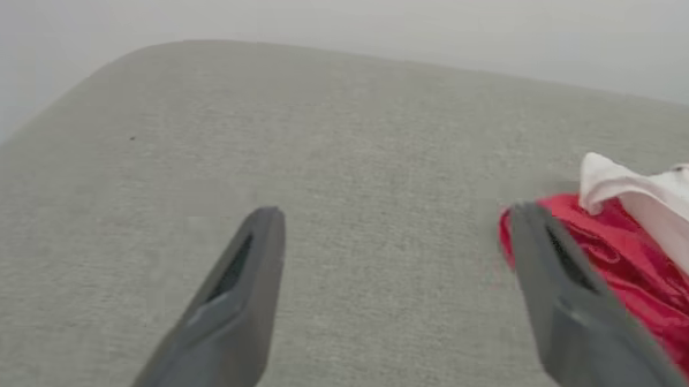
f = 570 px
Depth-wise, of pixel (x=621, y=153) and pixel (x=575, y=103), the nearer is pixel (x=621, y=153).
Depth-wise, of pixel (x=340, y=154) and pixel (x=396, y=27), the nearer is pixel (x=340, y=154).
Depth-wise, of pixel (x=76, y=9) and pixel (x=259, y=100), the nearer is pixel (x=259, y=100).
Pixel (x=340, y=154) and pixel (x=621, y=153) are 6.9 inches apart.
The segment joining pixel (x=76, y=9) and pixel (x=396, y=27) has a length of 14.4 inches.
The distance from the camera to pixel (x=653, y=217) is 9.4 inches.
